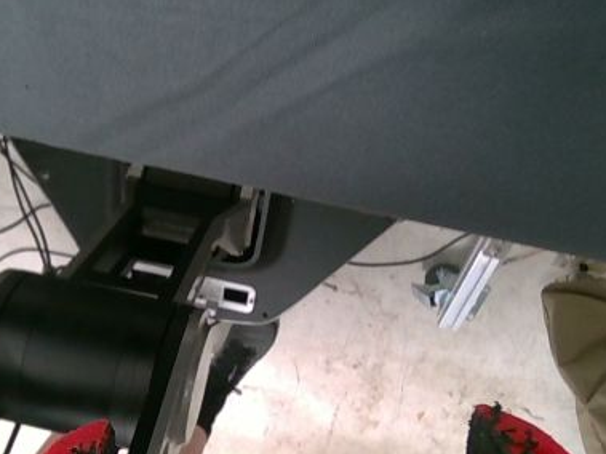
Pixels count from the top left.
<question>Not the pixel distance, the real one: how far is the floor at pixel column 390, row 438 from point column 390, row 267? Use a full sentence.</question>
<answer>Point column 390, row 267 lies at a distance from the floor at pixel column 390, row 438 of about 61.3 centimeters.</answer>
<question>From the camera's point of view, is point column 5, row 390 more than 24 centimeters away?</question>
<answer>yep</answer>
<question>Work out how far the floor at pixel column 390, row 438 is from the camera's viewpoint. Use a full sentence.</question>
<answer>The camera's distance to the floor at pixel column 390, row 438 comes out to 169.6 centimeters.</answer>
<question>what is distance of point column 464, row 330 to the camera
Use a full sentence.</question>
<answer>From the lens, point column 464, row 330 is about 142.9 centimeters away.</answer>
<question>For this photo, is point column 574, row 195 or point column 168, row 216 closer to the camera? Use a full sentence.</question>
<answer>Measured from the camera, the closer of point column 574, row 195 and point column 168, row 216 is point column 574, row 195.</answer>
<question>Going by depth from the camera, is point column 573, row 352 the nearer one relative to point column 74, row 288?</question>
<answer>nope</answer>
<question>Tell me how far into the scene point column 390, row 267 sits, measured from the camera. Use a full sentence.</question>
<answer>The depth of point column 390, row 267 is 134.3 centimeters.</answer>
